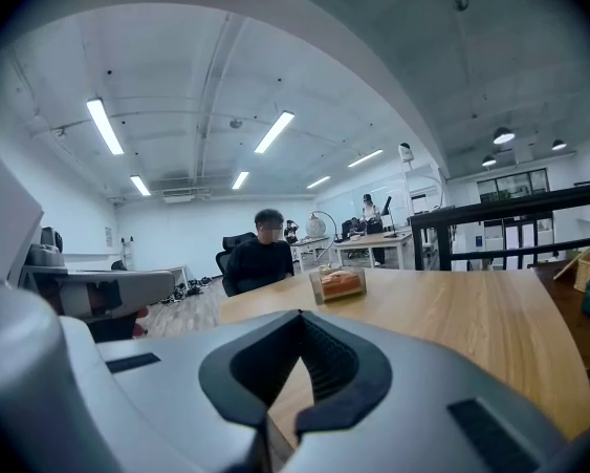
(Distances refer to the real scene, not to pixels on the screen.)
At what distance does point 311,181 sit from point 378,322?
6643mm

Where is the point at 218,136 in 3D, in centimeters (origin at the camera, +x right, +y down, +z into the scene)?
(-183.5, -234.7, 320.6)

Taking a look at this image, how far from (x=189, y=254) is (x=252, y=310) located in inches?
199.07

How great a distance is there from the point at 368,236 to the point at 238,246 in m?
2.123

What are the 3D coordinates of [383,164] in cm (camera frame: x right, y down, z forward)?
(299.9, -249.3, 468.8)

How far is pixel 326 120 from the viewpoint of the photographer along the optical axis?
3.414 metres

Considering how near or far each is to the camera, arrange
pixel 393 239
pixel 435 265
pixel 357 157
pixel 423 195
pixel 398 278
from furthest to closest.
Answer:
pixel 357 157
pixel 423 195
pixel 435 265
pixel 393 239
pixel 398 278

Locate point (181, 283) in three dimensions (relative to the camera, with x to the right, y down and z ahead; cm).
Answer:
(-346.8, 143.9, 420.7)

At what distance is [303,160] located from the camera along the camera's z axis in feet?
17.669

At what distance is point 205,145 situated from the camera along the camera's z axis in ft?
10.017

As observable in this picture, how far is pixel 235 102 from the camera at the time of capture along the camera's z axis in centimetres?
235.8

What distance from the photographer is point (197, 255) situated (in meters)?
4.661

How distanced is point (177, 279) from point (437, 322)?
572.2 cm

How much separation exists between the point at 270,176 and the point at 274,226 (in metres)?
5.447

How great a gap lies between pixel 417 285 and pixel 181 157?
16.077ft

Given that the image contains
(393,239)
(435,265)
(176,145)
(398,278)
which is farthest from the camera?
(176,145)

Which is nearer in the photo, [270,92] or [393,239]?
[393,239]

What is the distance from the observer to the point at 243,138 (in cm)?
358.5

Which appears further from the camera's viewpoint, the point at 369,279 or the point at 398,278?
the point at 369,279

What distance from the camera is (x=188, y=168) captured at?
12.743ft

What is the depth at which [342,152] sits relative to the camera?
508.9 cm

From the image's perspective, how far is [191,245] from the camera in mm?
4622

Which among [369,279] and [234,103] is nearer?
[369,279]
